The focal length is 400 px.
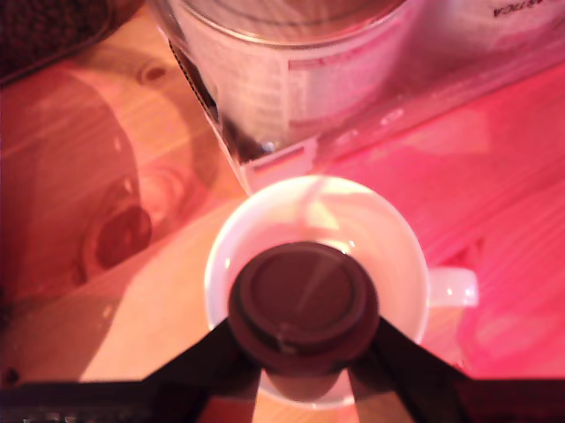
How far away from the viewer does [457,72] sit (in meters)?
0.199

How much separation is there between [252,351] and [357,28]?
10.1 centimetres

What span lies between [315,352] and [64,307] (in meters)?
0.188

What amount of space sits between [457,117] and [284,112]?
133 mm

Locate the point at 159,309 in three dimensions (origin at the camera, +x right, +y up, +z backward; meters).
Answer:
(-0.069, -0.052, -0.219)

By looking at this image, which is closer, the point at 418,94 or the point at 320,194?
the point at 320,194

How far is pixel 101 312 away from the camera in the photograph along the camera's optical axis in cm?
21.9

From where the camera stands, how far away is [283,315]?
0.285 feet

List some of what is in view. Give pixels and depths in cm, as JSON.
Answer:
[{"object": "dark capsule", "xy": [302, 304], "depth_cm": 8.9}, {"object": "cup", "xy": [402, 256], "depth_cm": 15.1}]

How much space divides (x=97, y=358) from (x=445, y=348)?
0.608 feet

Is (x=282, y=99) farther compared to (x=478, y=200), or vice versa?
(x=478, y=200)

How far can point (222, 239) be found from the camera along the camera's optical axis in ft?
0.483

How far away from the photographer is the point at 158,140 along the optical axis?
0.242 m

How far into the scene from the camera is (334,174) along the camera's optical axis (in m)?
0.237

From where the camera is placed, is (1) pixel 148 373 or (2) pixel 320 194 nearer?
(2) pixel 320 194

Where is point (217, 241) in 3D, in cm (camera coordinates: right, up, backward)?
(-2.5, -1.0, -14.7)

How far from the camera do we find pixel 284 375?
8.3cm

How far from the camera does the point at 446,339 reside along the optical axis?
0.214 metres
